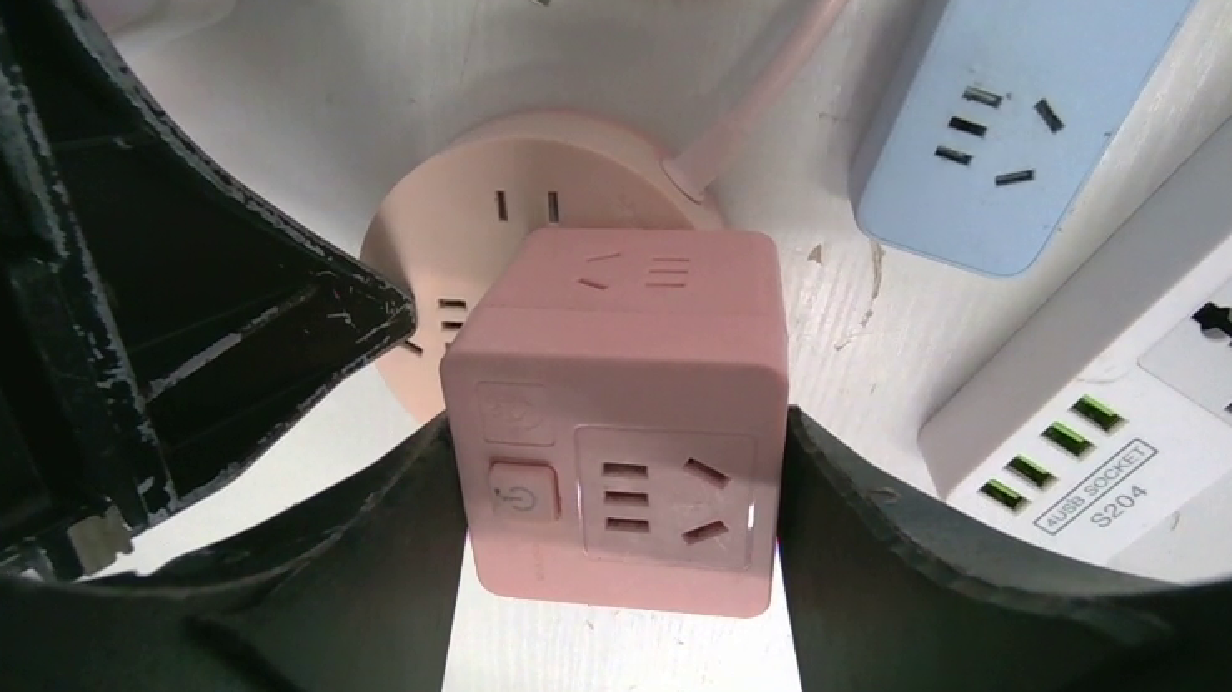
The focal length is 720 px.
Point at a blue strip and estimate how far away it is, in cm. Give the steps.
Pixel: (1021, 82)
Endpoints: (927, 6), (1122, 126)
Size in pixels = sqrt((1122 - 927)^2 + (126 - 6)^2) = 229 px
Real size ≈ 4.7 cm
Depth = focal length * real size / size in pixels = 720 * 4.7 / 229 = 14.8 cm
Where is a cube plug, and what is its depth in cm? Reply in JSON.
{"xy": [621, 381], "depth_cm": 11.7}
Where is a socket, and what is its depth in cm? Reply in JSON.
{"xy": [471, 198], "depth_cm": 17.2}
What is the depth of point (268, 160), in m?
0.206
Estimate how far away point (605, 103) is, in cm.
18.5
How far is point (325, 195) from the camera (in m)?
0.209
